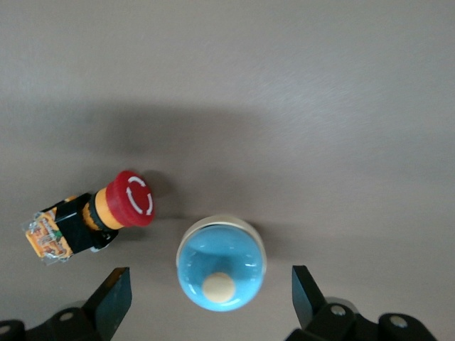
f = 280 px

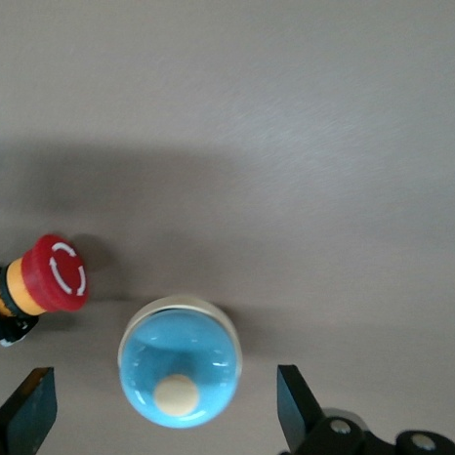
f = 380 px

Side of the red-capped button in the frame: left.
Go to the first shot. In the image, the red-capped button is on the left.
